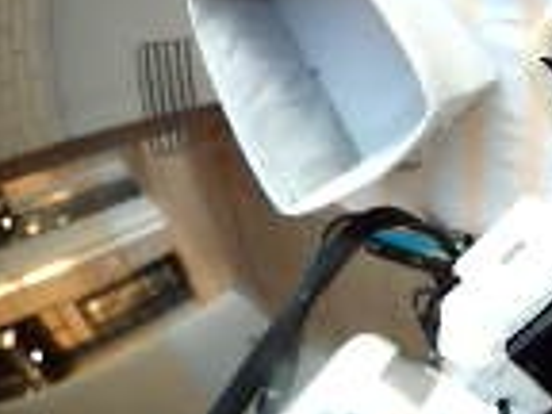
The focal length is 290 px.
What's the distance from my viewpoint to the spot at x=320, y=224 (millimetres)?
1990
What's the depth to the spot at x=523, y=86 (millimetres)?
192
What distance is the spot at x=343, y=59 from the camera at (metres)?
0.345
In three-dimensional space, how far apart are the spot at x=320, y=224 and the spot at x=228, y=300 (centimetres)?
276.9
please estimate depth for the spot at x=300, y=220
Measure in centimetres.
216.4
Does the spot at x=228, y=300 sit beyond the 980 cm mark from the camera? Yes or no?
No
